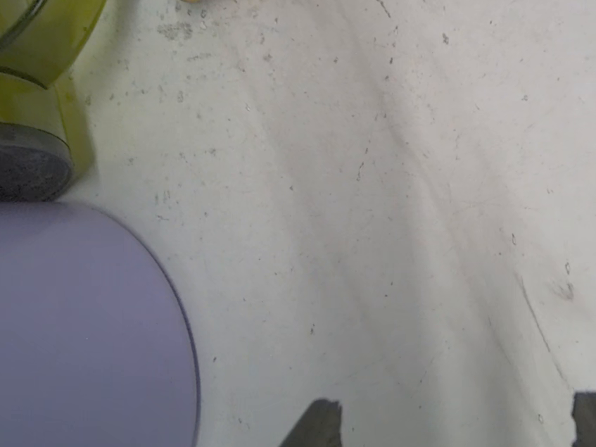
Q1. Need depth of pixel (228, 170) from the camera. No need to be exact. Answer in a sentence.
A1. The distance from the camera to pixel (228, 170) is 22 cm.

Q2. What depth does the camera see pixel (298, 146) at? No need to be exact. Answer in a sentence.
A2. The camera is separated from pixel (298, 146) by 20 cm.

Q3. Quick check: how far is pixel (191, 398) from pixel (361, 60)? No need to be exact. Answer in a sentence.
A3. A straight line from pixel (191, 398) to pixel (361, 60) would be 16 cm long.

